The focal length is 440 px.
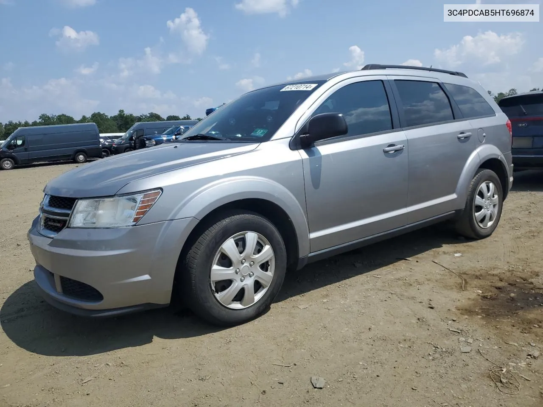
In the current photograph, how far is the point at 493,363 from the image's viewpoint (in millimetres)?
2459

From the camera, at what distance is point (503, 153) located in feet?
16.2

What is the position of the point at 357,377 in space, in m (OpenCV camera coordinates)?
(0.47, 0.96, 2.41)

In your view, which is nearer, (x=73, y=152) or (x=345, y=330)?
(x=345, y=330)

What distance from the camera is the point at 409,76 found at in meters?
4.28

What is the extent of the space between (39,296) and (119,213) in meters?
1.68

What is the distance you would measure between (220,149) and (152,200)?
75 centimetres

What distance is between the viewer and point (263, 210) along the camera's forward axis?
3254mm

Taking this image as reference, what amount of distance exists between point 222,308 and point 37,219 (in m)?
1.61

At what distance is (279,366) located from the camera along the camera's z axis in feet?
8.40

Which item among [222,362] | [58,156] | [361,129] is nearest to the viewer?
[222,362]

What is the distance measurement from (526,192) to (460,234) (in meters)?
3.68

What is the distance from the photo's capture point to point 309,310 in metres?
3.27

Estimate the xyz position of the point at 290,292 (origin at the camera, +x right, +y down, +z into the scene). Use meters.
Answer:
(0.16, 0.75, 3.66)

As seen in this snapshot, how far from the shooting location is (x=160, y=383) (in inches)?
96.3

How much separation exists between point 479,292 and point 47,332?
3.30 meters

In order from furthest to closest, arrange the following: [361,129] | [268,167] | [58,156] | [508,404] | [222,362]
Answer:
[58,156]
[361,129]
[268,167]
[222,362]
[508,404]

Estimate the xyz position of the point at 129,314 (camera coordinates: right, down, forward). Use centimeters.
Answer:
(-111, 87, 339)

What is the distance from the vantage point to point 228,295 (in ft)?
9.71

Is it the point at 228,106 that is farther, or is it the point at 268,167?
the point at 228,106

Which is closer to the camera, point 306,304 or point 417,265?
point 306,304

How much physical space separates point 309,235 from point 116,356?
1.59 metres

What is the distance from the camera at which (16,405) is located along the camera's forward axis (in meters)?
2.33
